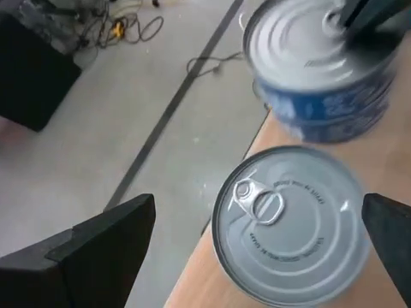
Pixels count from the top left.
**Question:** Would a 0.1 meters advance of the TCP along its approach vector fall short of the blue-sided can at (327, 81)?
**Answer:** no

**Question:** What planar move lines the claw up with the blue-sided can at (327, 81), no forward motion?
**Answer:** right by 0.035 meters and up by 0.044 meters

